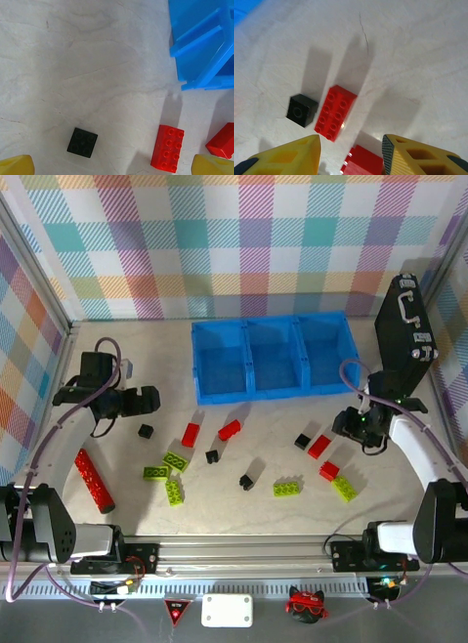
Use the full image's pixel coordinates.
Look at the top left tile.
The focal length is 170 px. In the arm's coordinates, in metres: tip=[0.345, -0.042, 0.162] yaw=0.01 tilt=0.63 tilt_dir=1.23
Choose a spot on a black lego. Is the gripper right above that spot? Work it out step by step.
Black lego: pixel (82, 143)
Spot straight below the gripper: (88, 141)
Error right in the picture ~ -0.007 m
Error up in the picture ~ -0.001 m
Picture right, in the arm's axes = (cos(yaw), sin(yaw)) = (cos(0.01), sin(0.01)) = (1.000, 0.010)
Picture up, in the arm's axes = (-sin(yaw), cos(yaw)) = (-0.010, 1.000)
Move = error right * picture right + error up * picture up = -0.007 * (1.000, 0.010) + (-0.001) * (-0.010, 1.000) = (-0.007, -0.001) m
Goal = tip + move = (0.345, -0.042) + (-0.007, -0.001) = (0.338, -0.043) m
Distance to move = sqrt((-0.007)**2 + (-0.001)**2) = 0.007 m
Lined up (within 0.02 m)? 0.007 < 0.02, so yes
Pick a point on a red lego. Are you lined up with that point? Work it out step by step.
Red lego: pixel (167, 149)
Spot straight below the gripper: (88, 141)
Error right in the picture ~ 0.111 m
Error up in the picture ~ -0.014 m
Picture right, in the arm's axes = (cos(yaw), sin(yaw)) = (cos(0.01), sin(0.01)) = (1.000, 0.010)
Picture up, in the arm's axes = (-sin(yaw), cos(yaw)) = (-0.010, 1.000)
Move = error right * picture right + error up * picture up = 0.111 * (1.000, 0.010) + (-0.014) * (-0.010, 1.000) = (0.111, -0.013) m
Goal = tip + move = (0.345, -0.042) + (0.111, -0.013) = (0.456, -0.055) m
Distance to move = sqrt(0.111**2 + (-0.013)**2) = 0.112 m
Lined up (within 0.02 m)? 0.112 >= 0.02, so no
